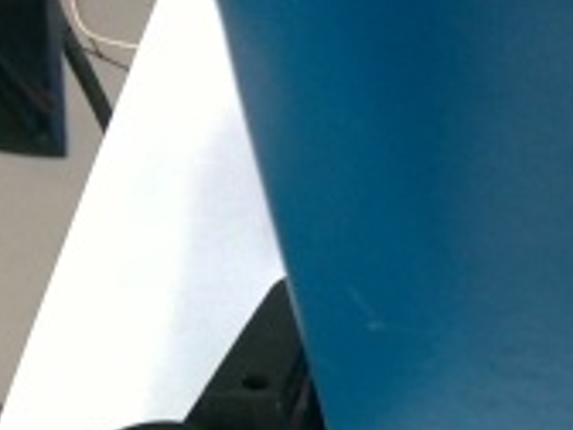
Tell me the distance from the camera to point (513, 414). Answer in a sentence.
The distance from the camera to point (513, 414) is 5.8 centimetres.
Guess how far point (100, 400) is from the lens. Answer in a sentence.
From the lens, point (100, 400) is about 31.5 centimetres away.
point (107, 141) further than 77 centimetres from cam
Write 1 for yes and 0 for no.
0
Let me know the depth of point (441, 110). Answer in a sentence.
From the viewpoint of this photo, point (441, 110) is 4.2 centimetres away.
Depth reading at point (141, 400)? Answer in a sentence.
Measured from the camera, point (141, 400) is 31.1 centimetres away.
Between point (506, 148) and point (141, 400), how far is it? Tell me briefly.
Straight-line distance, point (141, 400) to point (506, 148): 28.9 centimetres.
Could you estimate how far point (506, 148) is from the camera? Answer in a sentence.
The distance from the camera to point (506, 148) is 4.2 centimetres.
